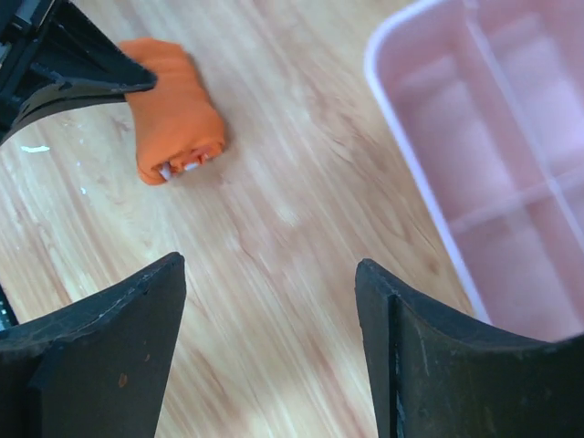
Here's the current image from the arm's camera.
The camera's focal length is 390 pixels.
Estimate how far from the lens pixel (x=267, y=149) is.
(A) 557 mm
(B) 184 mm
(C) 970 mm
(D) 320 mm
D

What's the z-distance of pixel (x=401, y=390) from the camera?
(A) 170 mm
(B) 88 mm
B

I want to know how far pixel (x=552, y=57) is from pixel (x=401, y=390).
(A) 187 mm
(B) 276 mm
B

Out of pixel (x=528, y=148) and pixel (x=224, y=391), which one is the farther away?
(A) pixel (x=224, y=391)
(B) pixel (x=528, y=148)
A

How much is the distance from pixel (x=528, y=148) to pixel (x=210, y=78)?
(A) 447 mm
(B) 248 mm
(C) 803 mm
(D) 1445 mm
B

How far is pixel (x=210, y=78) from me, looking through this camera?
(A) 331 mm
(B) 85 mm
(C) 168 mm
A

